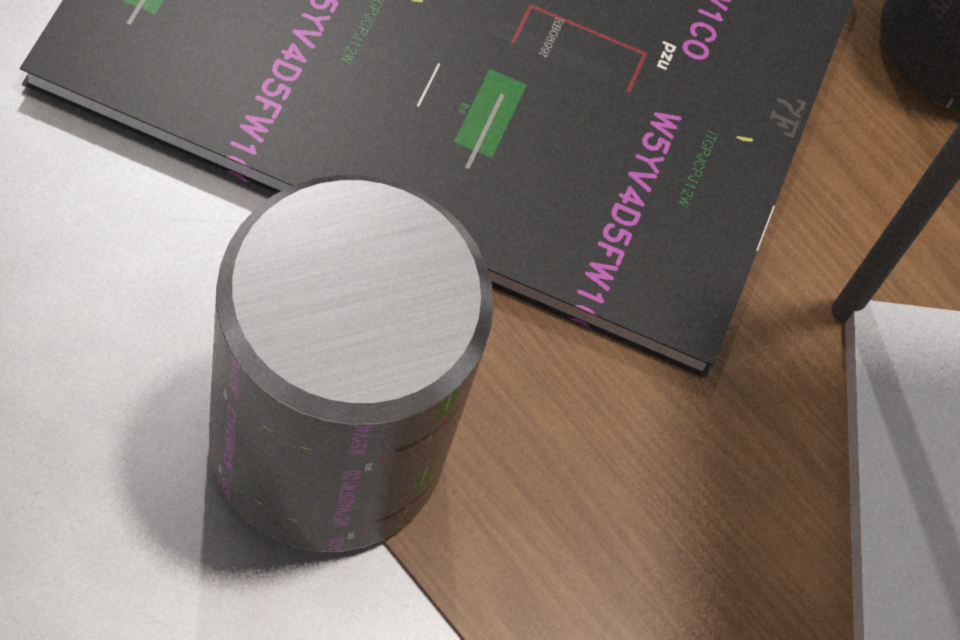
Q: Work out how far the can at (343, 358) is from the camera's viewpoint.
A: Close to 19.7 inches.
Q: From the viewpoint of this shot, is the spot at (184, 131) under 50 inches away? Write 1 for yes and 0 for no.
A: 1
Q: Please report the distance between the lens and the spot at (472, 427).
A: I'd estimate 24.3 inches.
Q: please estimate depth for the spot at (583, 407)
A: Approximately 24.6 inches.
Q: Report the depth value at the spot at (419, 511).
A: About 23.5 inches.
